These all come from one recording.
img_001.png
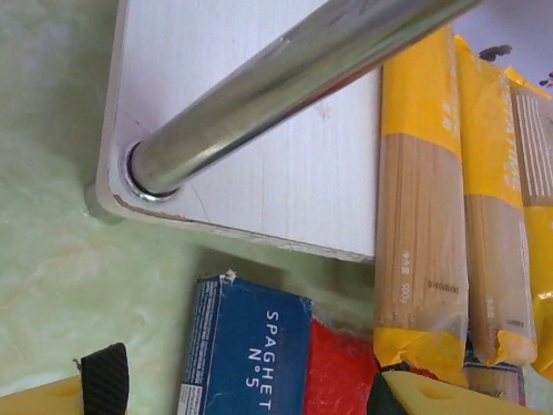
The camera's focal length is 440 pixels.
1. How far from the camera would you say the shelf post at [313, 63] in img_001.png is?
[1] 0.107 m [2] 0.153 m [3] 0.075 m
1
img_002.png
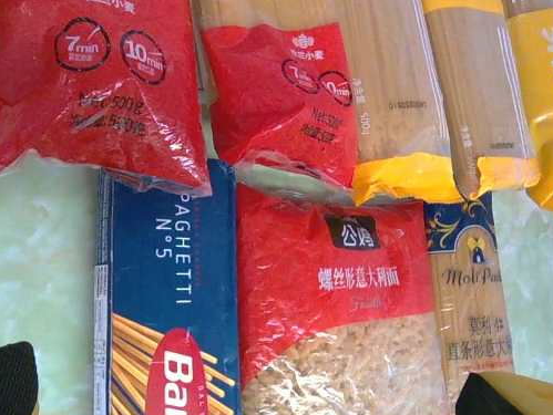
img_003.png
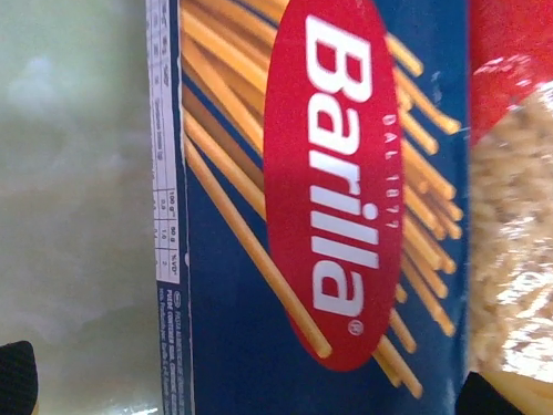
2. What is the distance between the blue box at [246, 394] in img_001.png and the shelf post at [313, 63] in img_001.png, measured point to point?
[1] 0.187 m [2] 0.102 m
1
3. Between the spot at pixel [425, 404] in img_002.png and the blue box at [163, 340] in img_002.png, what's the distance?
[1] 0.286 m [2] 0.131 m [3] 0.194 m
3
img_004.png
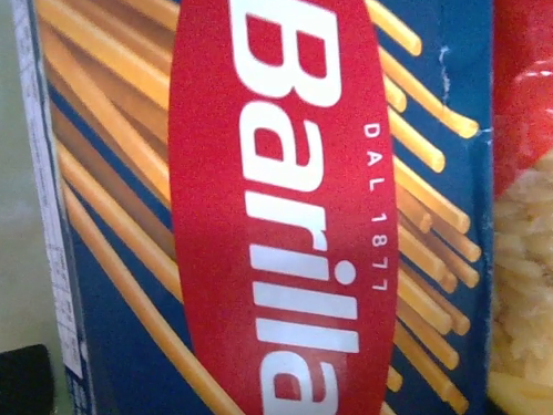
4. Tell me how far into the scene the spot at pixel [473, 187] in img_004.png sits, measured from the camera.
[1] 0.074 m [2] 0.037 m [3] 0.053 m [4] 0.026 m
1
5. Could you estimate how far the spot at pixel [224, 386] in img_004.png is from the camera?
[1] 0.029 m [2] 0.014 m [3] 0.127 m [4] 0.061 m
4
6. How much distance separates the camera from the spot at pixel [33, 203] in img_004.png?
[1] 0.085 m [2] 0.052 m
1
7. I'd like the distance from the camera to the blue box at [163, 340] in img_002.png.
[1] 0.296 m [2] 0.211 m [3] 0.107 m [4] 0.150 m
2
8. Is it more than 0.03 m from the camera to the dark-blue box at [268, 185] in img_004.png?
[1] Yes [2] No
1
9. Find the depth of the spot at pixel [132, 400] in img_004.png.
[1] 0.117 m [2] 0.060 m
2
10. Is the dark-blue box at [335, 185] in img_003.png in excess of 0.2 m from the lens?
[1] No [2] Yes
1
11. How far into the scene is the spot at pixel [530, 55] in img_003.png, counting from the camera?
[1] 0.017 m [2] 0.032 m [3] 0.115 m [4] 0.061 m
3
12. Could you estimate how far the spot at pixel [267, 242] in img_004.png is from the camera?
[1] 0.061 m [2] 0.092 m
1
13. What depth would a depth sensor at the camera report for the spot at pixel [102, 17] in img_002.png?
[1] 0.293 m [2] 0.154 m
2
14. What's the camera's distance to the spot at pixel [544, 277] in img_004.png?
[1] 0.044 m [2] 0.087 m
2
